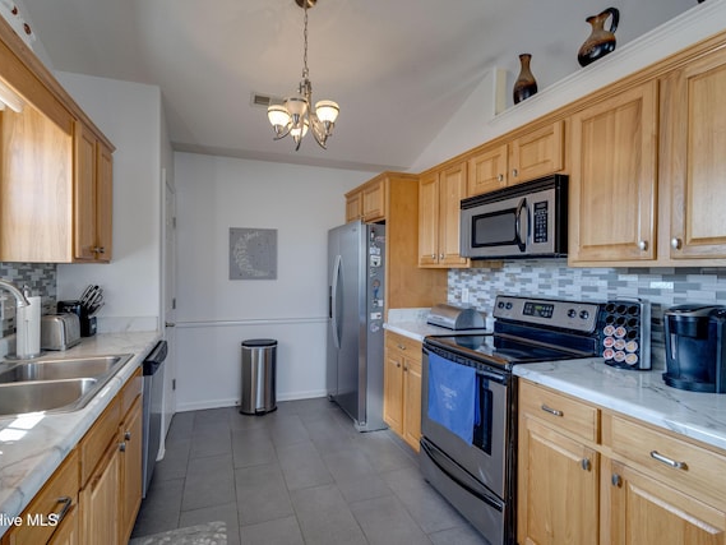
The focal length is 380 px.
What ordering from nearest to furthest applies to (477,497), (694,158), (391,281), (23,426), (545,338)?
(23,426) → (694,158) → (477,497) → (545,338) → (391,281)

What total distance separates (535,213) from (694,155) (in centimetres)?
73

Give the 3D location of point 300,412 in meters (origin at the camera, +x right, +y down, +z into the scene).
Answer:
(-0.62, 1.37, 3.67)

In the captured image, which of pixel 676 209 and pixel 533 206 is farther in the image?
pixel 533 206

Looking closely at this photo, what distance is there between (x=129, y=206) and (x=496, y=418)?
8.83 ft

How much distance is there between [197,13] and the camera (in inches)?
87.6

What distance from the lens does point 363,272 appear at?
325 cm

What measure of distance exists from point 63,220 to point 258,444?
209cm

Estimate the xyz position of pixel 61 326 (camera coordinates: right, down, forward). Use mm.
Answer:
(-1641, 292, 1997)

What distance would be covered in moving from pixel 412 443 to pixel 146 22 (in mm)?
3264

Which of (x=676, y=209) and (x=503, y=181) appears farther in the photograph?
(x=503, y=181)

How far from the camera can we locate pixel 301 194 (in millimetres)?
4103

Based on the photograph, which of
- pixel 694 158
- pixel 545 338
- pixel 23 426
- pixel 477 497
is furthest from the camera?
pixel 545 338

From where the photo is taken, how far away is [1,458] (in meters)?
0.87

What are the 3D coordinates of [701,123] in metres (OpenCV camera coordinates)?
(1.26, -0.56, 1.46)

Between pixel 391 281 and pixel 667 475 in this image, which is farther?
pixel 391 281

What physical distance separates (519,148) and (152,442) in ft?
9.40

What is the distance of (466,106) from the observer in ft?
11.2

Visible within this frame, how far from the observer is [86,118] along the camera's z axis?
2.03 meters

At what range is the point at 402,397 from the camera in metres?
2.94

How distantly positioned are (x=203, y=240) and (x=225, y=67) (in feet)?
5.53

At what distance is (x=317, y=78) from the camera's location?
2.89 meters

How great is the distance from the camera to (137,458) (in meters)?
1.93
